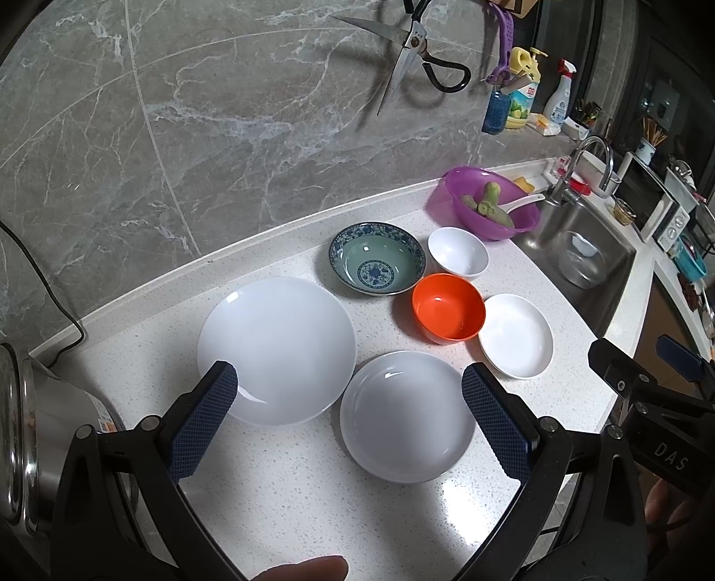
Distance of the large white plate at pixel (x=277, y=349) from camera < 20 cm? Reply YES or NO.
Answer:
NO.
